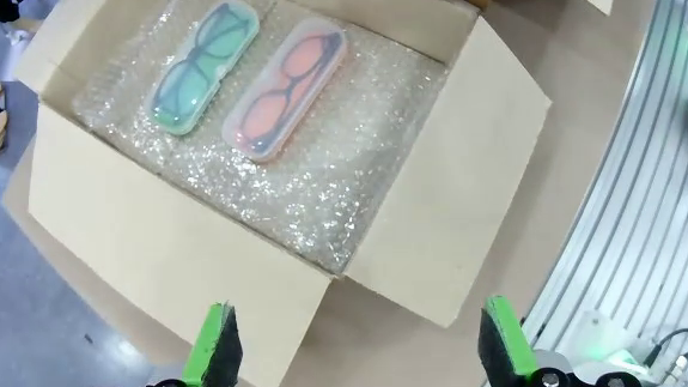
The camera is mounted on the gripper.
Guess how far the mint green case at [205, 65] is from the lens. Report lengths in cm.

41.9 cm

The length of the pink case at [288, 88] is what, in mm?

168 mm

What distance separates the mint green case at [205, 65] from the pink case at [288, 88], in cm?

9.4 cm

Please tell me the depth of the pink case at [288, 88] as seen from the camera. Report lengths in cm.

44.6 cm

